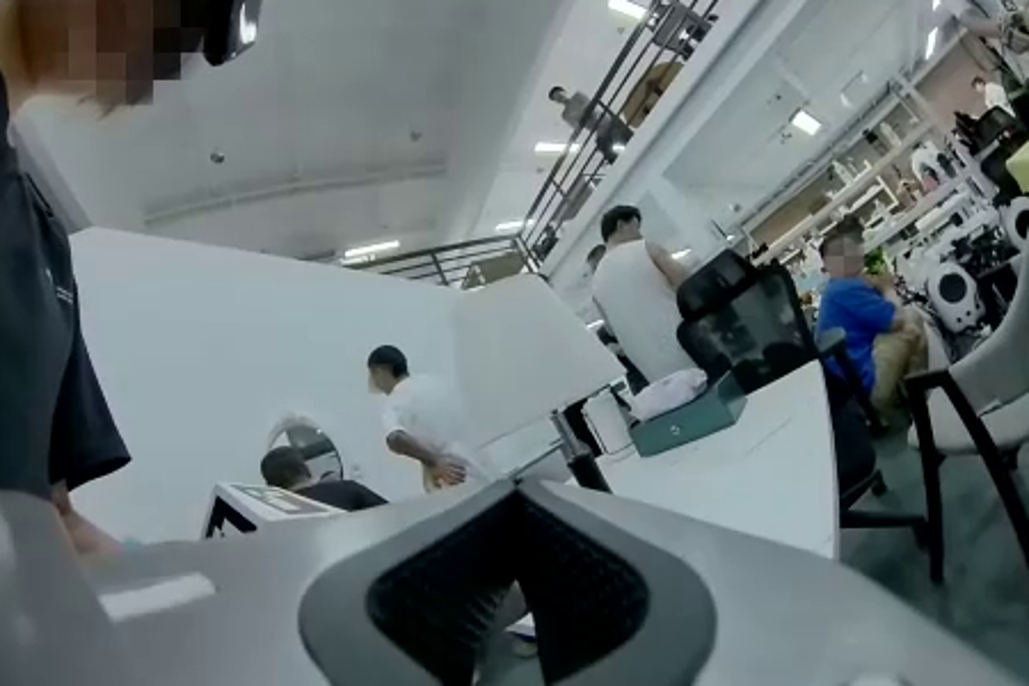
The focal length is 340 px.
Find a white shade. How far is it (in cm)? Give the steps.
Position in the image: (522, 346)
Opposite edges: (456, 379), (576, 317)
Apparent size = sqrt((576 - 456)^2 + (379 - 317)^2) = 135 px
Actual size: about 14.9 cm
Depth = focal length * actual size / apparent size = 340 * 14.9 / 135 = 37.5 cm
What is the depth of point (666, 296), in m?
1.374
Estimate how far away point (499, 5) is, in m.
3.296
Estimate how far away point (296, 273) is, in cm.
218.1
